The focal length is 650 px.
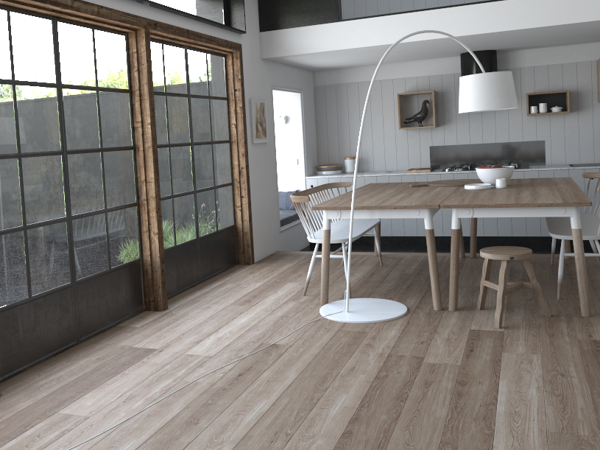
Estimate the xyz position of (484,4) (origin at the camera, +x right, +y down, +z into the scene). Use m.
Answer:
(1.75, -2.10, 6.19)

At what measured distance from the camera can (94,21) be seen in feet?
14.0

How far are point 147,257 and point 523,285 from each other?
2.70 meters

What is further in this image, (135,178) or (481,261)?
(481,261)

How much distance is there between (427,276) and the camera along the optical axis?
5795 millimetres

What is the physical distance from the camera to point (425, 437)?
2.84 meters

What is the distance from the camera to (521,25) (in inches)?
241

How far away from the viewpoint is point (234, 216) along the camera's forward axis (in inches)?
261

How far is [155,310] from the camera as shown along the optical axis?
16.6 feet

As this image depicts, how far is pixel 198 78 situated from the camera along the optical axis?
589cm

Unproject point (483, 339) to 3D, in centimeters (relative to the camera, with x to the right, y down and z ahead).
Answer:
(110, 68, 407)

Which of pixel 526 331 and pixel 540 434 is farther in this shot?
pixel 526 331

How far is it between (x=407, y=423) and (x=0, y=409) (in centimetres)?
200

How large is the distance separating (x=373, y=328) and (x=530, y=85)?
4837 millimetres

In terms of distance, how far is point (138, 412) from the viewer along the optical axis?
10.4 feet

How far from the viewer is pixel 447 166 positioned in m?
8.39

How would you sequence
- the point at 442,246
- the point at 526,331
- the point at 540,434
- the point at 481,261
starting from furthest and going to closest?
the point at 442,246, the point at 481,261, the point at 526,331, the point at 540,434

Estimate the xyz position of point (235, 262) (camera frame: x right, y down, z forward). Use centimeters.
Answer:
(-66, 38, 668)

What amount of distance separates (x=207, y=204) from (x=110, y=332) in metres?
1.87

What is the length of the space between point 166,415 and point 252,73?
440cm

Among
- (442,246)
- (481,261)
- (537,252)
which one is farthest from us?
(442,246)

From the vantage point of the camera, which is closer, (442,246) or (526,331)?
(526,331)

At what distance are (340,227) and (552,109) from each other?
3486 mm
